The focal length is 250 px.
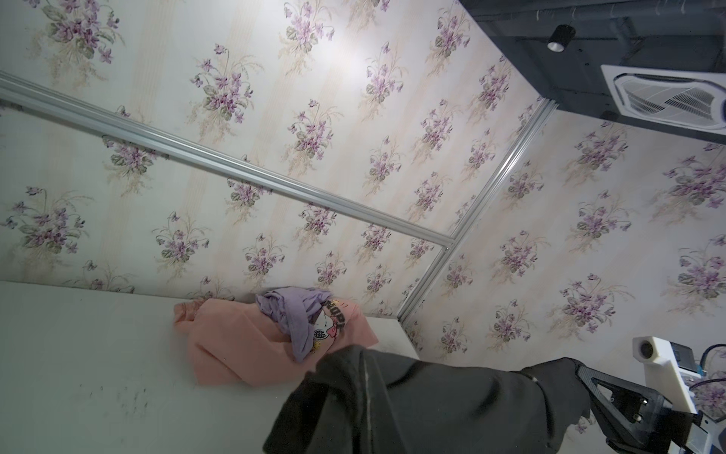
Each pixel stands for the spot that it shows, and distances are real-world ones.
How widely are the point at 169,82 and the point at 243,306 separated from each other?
49.3 cm

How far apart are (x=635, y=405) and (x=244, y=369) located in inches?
25.58

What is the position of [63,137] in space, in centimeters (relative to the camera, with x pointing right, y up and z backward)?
(-57.3, 15.7, -49.3)

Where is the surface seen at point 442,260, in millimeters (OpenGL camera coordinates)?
(346, -141, -1044)

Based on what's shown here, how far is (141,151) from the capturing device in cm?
55.2

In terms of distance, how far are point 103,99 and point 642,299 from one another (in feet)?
4.101

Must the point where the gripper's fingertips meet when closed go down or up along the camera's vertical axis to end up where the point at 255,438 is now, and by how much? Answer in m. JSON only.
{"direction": "down", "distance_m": 0.350}

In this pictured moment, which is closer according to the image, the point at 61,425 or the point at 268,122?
the point at 61,425

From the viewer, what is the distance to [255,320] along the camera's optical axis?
2.086 ft

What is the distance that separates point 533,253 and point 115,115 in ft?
3.587

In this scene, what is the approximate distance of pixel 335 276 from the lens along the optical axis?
917 millimetres

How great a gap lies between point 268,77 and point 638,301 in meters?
1.012

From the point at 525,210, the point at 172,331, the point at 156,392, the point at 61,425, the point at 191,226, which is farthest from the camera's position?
the point at 525,210

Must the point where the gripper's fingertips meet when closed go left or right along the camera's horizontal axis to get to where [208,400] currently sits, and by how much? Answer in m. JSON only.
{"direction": "left", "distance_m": 0.306}

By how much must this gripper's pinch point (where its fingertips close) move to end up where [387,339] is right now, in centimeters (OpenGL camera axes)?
(10.7, -35.4, -86.1)

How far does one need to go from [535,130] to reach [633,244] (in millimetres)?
425

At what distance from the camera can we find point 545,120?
2.844ft

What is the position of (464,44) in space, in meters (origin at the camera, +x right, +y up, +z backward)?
(0.290, 0.459, -0.698)

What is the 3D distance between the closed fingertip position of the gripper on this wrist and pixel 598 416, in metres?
0.414

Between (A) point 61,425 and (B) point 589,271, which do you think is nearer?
(A) point 61,425

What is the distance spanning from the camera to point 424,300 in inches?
43.07

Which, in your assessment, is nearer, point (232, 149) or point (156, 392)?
point (156, 392)

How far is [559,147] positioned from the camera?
2.697 ft

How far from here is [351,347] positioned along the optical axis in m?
0.097

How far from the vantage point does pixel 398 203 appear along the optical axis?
34.33 inches

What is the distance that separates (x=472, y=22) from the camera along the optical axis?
2.227 ft

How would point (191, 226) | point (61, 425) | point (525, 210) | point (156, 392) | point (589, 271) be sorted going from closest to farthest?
point (61, 425), point (156, 392), point (191, 226), point (589, 271), point (525, 210)
